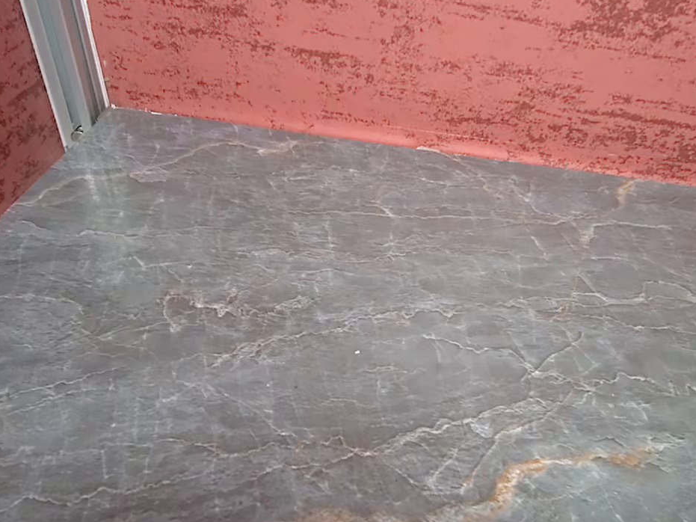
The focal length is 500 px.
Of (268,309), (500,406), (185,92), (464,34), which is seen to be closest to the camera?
(500,406)

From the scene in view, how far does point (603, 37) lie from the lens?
38.7 cm

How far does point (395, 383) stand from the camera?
0.25 m

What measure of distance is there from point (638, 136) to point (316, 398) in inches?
13.95

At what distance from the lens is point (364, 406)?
23.8 centimetres

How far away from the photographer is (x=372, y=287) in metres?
0.30

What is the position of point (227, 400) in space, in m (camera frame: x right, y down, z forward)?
(-0.057, 0.062, 0.234)

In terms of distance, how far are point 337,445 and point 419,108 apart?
0.988ft

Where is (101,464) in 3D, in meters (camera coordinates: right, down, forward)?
(-0.104, 0.080, 0.206)

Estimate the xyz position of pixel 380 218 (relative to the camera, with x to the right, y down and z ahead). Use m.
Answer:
(0.022, -0.026, 0.351)

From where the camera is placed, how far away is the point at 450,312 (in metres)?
0.29

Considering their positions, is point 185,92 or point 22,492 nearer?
point 22,492

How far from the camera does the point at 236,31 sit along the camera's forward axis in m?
0.42

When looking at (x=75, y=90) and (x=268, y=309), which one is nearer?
(x=268, y=309)

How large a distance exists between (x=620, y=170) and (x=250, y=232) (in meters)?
0.33

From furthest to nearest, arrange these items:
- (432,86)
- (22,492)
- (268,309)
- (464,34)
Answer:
(432,86) > (464,34) > (268,309) > (22,492)

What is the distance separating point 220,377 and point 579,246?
0.819 feet

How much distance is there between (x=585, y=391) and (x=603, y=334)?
44 mm

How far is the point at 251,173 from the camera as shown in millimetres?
379

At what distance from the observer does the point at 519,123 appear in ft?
1.43

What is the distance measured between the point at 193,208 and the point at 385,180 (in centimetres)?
14.1

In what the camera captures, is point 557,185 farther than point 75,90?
No

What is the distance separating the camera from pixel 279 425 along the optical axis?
0.743ft
